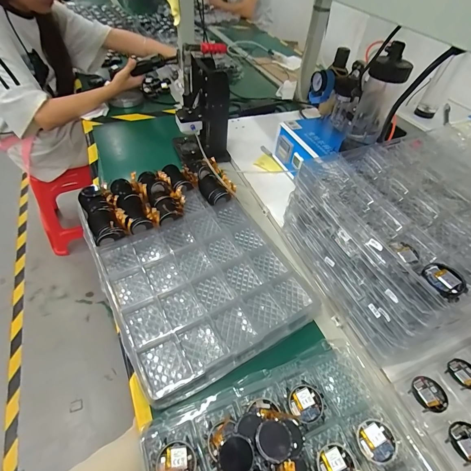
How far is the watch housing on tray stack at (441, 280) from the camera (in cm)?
35.1
